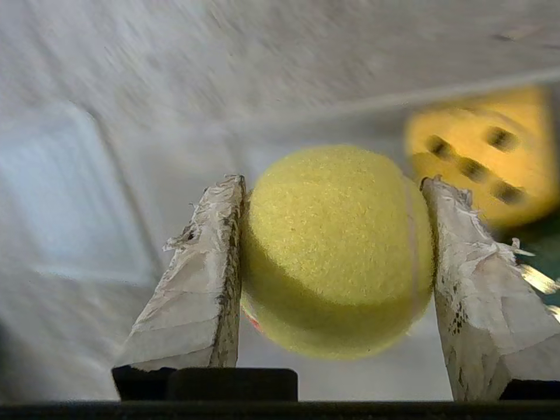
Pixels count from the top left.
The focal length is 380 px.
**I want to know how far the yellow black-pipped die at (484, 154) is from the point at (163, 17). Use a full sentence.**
Measured point to point, the yellow black-pipped die at (484, 154) and the point at (163, 17) are 25.6 centimeters apart.

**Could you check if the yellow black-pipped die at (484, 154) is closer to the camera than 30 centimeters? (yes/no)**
yes

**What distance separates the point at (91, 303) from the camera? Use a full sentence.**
In camera coordinates, the point at (91, 303) has a depth of 56.3 centimeters.

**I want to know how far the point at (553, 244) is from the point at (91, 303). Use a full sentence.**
From the point at (553, 244) to the point at (91, 303) it is 58.3 centimeters.

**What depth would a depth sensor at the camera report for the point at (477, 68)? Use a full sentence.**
The point at (477, 68) appears at a camera distance of 18.6 centimeters.

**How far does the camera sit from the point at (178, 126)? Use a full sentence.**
Seen from the camera, the point at (178, 126) lies at a depth of 32.1 centimeters.

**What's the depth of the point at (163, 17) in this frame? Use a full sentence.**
Relative to the camera, the point at (163, 17) sits at a depth of 29.0 centimeters.

